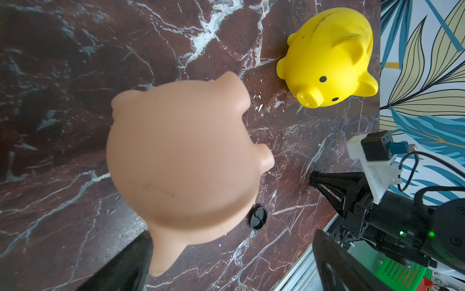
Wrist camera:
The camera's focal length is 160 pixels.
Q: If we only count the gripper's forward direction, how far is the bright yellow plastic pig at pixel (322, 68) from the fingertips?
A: Something like 0.144m.
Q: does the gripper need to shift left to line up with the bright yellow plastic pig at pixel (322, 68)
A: No
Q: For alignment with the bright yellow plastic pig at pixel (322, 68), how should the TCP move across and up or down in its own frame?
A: It's 0.105m right and 0.077m up.
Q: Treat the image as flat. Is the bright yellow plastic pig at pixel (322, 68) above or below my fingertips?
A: The bright yellow plastic pig at pixel (322, 68) appears above the fingertips in the image.
